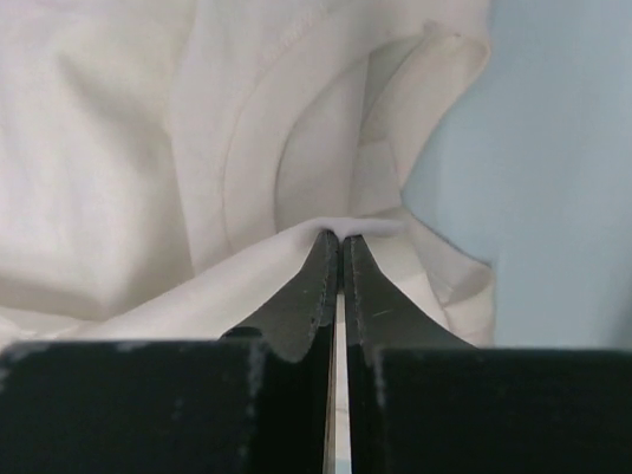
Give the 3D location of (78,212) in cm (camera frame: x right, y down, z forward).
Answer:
(-10.0, -1.1, 19.6)

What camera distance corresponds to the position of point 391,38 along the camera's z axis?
180 mm

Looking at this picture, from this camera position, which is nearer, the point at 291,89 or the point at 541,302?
the point at 291,89

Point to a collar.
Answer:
[341, 235]

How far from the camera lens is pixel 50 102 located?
0.180 metres

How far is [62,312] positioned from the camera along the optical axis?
0.212 metres

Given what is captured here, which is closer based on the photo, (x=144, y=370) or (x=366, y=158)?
(x=144, y=370)

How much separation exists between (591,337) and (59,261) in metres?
0.264

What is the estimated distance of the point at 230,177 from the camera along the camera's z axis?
0.612 ft

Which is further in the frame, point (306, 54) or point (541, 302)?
point (541, 302)

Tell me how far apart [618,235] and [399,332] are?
0.647 feet

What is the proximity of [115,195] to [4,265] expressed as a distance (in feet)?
0.200

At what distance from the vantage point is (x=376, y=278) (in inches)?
4.10

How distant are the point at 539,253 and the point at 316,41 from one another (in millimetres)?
148

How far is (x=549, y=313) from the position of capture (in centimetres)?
23.1

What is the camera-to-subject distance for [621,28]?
0.615 ft

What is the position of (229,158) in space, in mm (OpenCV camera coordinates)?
(-34, -32, 183)

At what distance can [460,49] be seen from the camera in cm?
18.9
